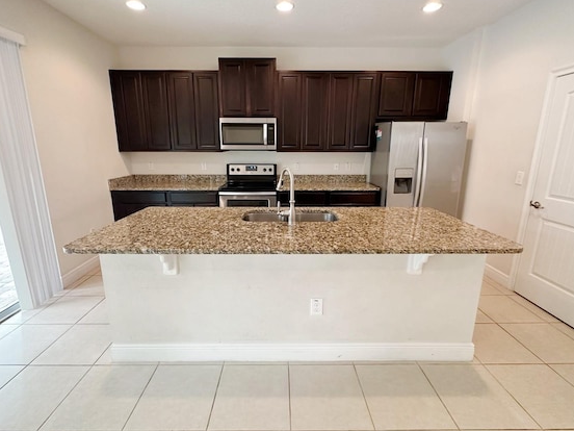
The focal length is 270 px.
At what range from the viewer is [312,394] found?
1.59 meters

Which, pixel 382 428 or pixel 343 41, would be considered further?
pixel 343 41

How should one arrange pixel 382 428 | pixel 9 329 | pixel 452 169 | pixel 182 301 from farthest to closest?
pixel 452 169, pixel 9 329, pixel 182 301, pixel 382 428

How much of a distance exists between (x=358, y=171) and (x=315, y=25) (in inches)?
76.2

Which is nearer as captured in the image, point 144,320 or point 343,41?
point 144,320

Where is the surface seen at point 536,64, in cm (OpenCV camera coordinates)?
(220, -134, 243)

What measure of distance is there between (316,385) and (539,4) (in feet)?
11.6

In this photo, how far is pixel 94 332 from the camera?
2075 millimetres

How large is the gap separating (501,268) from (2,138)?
15.3 feet

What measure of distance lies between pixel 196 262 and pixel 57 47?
8.96ft

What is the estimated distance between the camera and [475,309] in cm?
179

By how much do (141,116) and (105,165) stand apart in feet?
2.59

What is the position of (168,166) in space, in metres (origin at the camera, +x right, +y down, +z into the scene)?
(-1.73, -0.73, 3.96)

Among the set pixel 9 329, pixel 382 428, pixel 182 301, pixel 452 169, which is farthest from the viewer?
pixel 452 169

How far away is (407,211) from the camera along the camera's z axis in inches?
81.7

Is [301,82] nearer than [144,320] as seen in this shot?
No

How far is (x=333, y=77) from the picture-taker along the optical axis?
347 cm

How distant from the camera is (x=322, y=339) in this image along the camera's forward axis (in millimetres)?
1812

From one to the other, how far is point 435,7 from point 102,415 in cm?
391

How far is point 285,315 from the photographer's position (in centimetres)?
176

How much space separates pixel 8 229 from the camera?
7.25 ft

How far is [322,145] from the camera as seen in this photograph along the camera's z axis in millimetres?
3679

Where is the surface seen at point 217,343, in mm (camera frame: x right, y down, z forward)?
(-449, 822, 1796)
